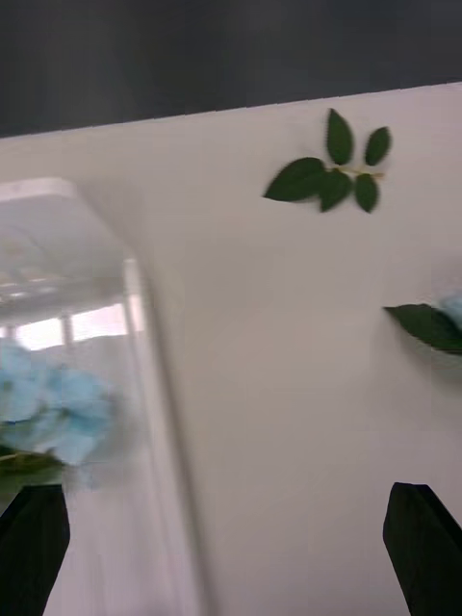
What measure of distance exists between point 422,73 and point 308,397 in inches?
17.38

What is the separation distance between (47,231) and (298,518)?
301 mm

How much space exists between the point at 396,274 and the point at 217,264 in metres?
0.19

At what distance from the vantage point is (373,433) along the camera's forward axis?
0.34m

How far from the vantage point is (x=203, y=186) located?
40.5 cm

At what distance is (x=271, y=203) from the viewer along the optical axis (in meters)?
0.41

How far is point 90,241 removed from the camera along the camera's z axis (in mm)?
300

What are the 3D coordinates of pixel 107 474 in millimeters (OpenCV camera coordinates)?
(-97, 132, 298)

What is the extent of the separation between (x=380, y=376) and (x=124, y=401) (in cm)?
23.4

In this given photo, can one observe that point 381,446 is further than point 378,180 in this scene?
No

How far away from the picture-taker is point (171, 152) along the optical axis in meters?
0.42

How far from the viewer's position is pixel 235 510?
30.5 cm

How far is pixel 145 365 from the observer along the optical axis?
0.30 m

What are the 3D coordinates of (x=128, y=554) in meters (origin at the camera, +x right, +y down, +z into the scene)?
(-0.076, 0.186, 0.282)

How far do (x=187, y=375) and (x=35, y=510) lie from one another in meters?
0.25

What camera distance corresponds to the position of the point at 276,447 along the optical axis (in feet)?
1.06

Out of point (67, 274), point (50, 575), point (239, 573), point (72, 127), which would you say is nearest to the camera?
point (50, 575)

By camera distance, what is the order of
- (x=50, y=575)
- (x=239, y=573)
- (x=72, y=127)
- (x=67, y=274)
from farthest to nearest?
(x=72, y=127), (x=67, y=274), (x=239, y=573), (x=50, y=575)

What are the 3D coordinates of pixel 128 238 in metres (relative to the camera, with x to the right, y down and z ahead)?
(-0.100, -0.070, 0.376)

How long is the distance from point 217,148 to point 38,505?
40.4 cm

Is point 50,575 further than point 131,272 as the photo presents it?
No

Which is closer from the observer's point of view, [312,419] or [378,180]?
[312,419]

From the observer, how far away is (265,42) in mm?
426
